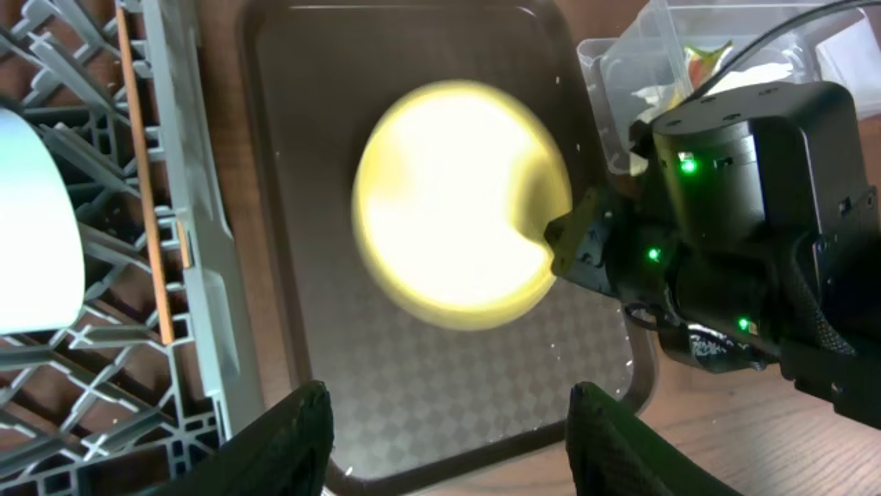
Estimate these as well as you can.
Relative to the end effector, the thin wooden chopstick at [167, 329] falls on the left.
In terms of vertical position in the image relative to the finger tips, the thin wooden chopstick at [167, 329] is further up.
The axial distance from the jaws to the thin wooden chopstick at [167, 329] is 0.16m.
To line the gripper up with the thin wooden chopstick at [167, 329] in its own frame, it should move 0.18m to the left and 0.10m down.
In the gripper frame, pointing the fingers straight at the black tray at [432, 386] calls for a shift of 0.01m to the left and 0.18m down.
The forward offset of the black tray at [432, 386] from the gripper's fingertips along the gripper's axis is 0.19m.
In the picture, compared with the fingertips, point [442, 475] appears lower.
